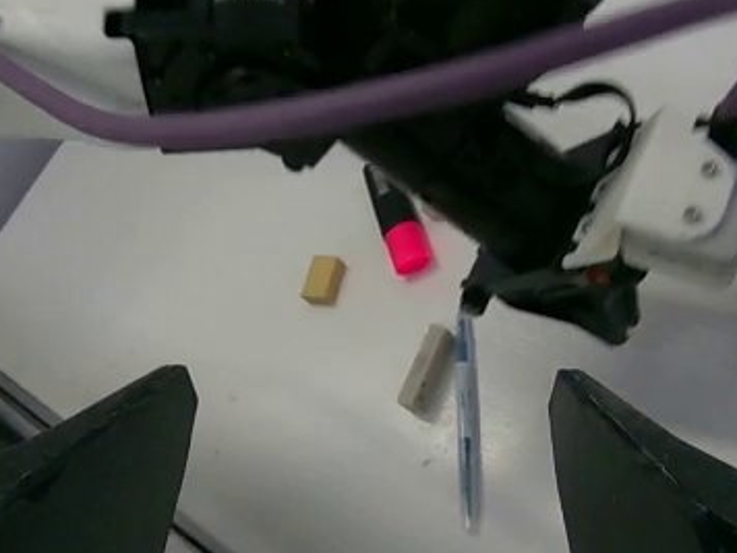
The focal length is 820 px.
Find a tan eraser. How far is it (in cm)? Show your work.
Location: (437, 344)
Edge pixels: (410, 408), (446, 327)
Apparent size = √((446 − 410)² + (408 − 327)²) = 89 px
Physical size ≈ 5.4 cm
Distance from the camera = focal length × physical size ÷ apparent size = 820 × 5.4 ÷ 89 = 49.8 cm
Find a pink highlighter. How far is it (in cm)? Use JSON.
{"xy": [396, 216], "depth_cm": 56.2}
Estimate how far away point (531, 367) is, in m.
0.48
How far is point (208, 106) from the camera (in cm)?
27.8
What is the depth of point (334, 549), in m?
0.49
